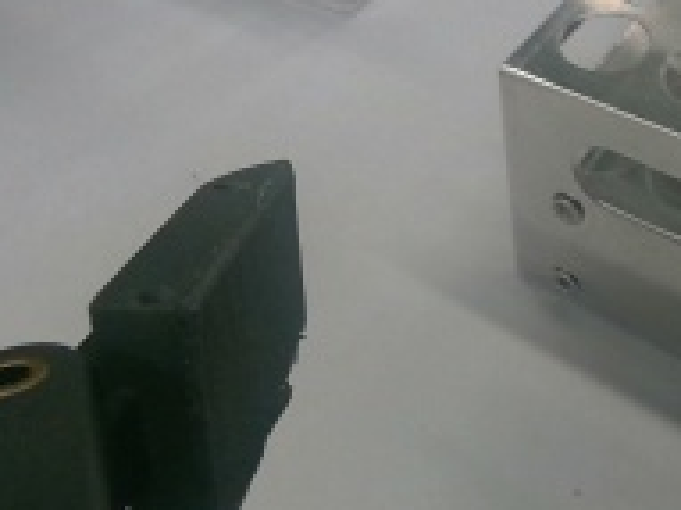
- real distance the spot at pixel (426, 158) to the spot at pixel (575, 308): 7.3 centimetres
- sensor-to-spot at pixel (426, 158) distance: 24.6 centimetres
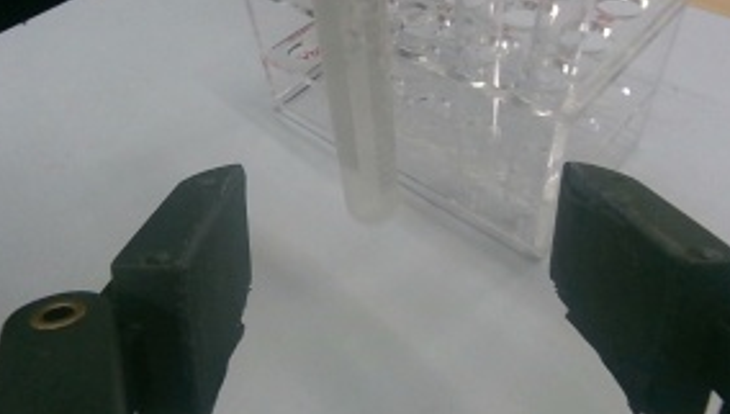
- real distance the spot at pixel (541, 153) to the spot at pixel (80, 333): 14.8 centimetres
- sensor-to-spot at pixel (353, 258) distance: 22.3 centimetres
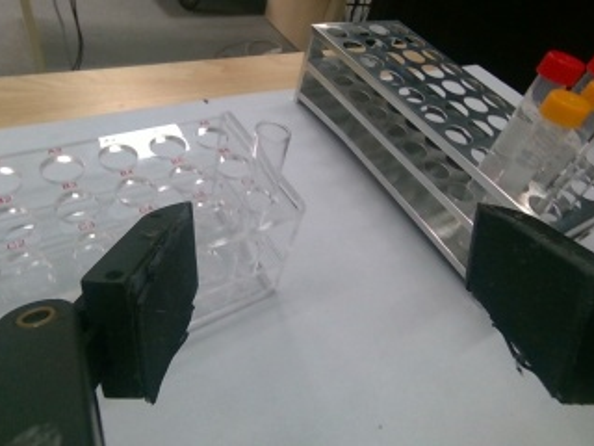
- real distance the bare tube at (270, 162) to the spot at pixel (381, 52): 20.2 centimetres
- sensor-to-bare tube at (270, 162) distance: 17.3 centimetres
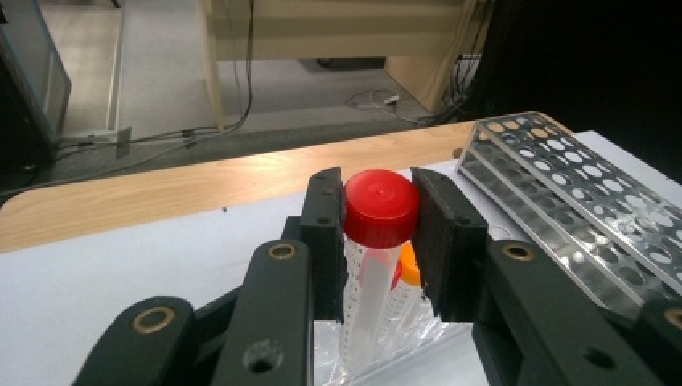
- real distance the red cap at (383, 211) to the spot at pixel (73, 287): 28.6 centimetres
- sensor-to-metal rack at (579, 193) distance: 32.1 centimetres
